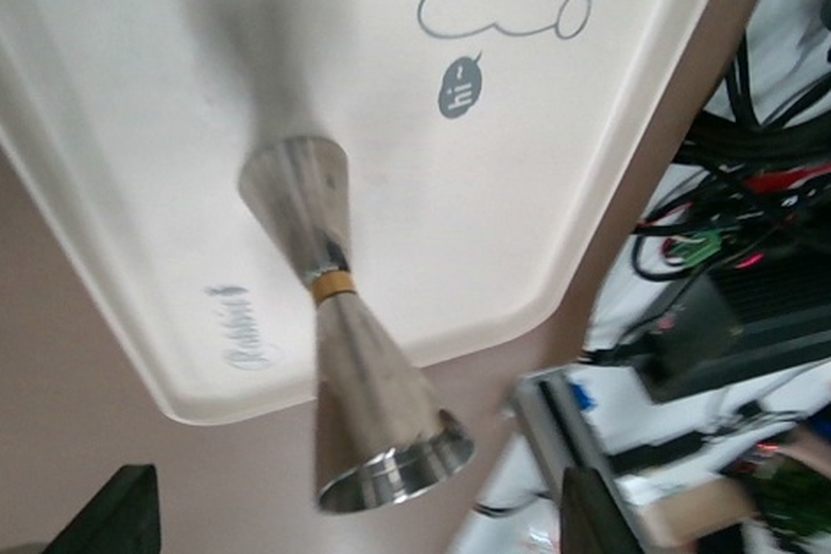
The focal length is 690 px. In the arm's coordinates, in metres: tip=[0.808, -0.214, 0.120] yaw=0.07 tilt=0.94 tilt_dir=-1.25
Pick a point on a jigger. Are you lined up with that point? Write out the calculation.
Jigger: pixel (344, 348)
Where the gripper would land if lowered vertically: (341, 448)
Offset right in the image ≈ 0.009 m
Offset up in the image ≈ -0.003 m
Image right, in the arm's axes = (cos(yaw), sin(yaw)) = (cos(0.07), sin(0.07)) = (0.998, 0.070)
Image up, in the arm's axes = (-sin(yaw), cos(yaw)) = (-0.070, 0.998)
Move = offset right × image right + offset up × image up = 0.009 × (0.998, 0.070) + (-0.003) × (-0.070, 0.998) = (0.009, -0.002) m
Goal = tip + move = (0.808, -0.214) + (0.009, -0.002) = (0.817, -0.216) m
Length of the move = √(0.009² + (-0.002)²) = 0.009 m
Lined up (within 0.02 m)? 0.009 < 0.02, so yes
